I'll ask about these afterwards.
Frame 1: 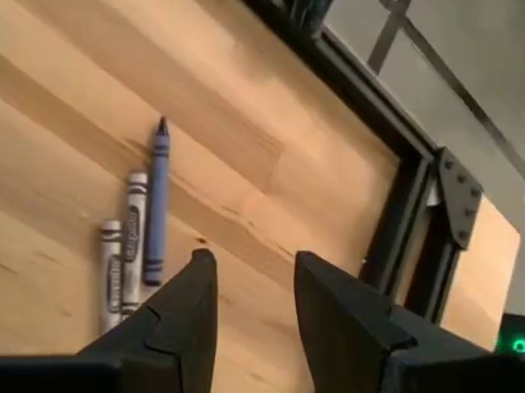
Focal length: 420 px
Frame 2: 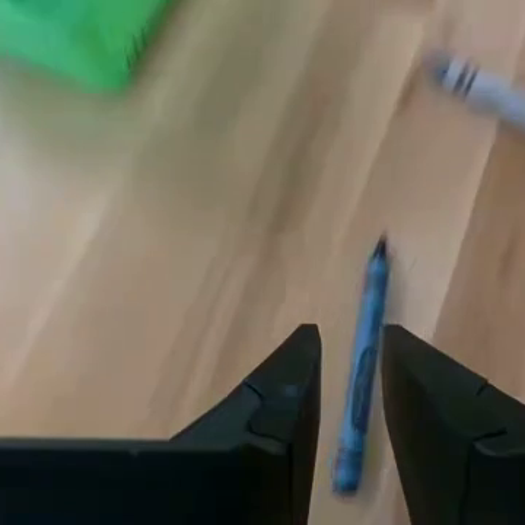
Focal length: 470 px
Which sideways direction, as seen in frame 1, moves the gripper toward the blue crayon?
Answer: left
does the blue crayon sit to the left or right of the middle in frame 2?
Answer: right
